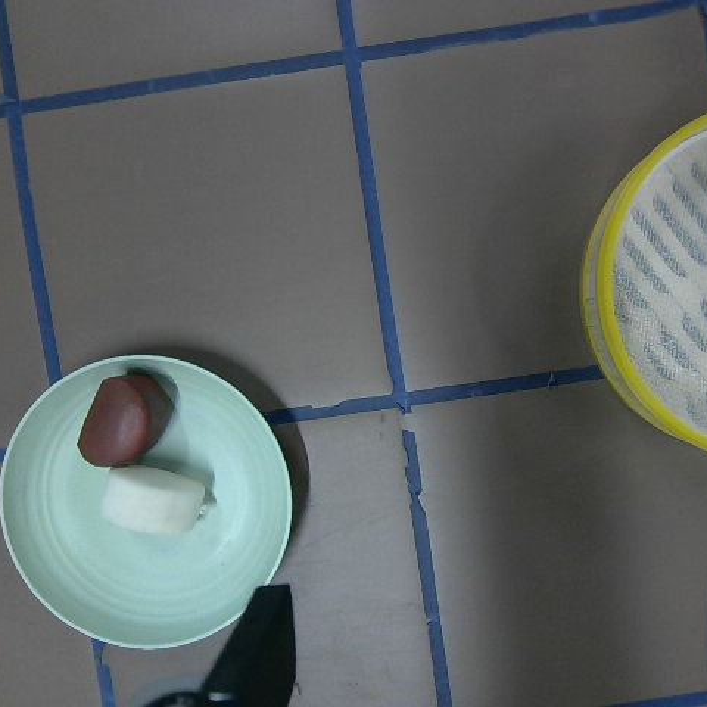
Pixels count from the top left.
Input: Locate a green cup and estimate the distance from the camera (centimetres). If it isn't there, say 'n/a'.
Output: n/a
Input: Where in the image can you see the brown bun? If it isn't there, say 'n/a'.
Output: column 117, row 419
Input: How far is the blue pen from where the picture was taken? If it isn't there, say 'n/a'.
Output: n/a
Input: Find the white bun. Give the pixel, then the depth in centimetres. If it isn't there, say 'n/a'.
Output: column 153, row 498, 46.2 centimeters
